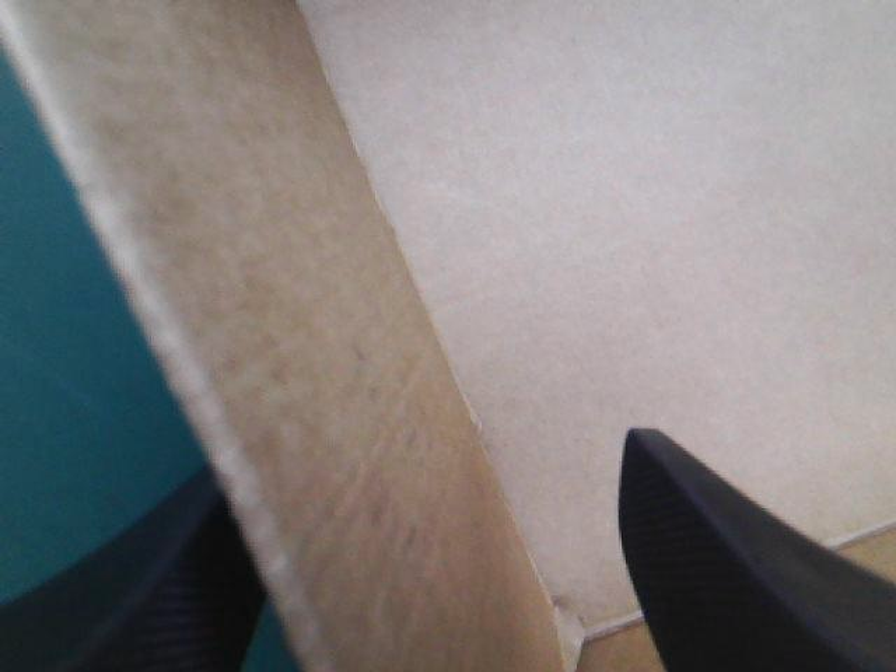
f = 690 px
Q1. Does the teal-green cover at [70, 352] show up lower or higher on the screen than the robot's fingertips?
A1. The teal-green cover at [70, 352] is higher in the picture.

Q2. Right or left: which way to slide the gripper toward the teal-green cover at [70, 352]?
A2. left

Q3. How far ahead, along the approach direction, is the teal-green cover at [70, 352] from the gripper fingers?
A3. About 54mm along the axis.

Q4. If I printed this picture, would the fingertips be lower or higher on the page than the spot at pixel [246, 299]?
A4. The fingertips are lower in the picture.

